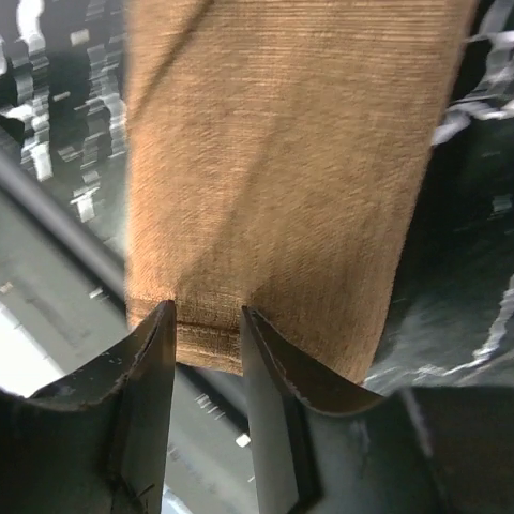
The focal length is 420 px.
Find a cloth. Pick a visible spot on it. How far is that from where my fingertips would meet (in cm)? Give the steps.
Where the fingertips would meet: pixel (203, 316), depth ≈ 14.9 cm
Cloth: pixel (284, 117), depth ≈ 11.4 cm
Forward = object depth − fingertip depth = 11.4 − 14.9 = -3.5 cm
Right of the fingertips ≈ 2.2 cm
Down from the fingertips ≈ -5.9 cm
Total distance = √(forward² + right² + down²) = √((-3.5)² + 2.2² + (-5.9)²) = 7.2 cm
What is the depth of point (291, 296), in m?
0.133
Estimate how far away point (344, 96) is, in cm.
10.6
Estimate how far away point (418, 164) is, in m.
0.105
